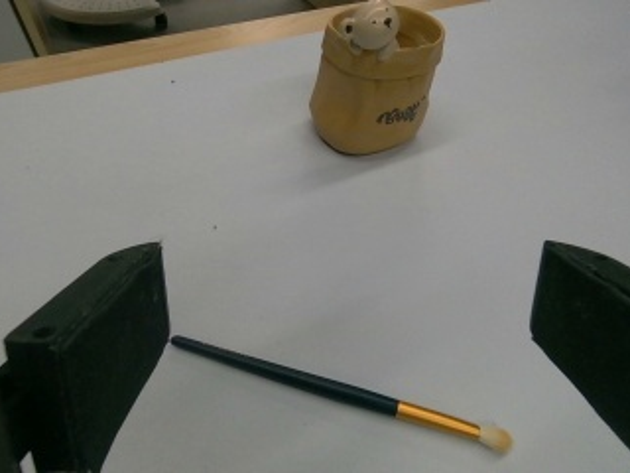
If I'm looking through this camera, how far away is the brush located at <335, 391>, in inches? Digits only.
7.7
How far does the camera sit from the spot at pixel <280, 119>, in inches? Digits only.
13.2
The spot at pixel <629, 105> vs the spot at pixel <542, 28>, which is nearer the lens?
spot at pixel <629, 105>
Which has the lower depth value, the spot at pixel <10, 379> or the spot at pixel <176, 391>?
spot at pixel <10, 379>
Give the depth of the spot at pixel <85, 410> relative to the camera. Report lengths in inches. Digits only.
2.5
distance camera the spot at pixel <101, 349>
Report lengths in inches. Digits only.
2.7
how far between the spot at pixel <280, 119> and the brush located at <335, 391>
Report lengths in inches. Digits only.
8.6
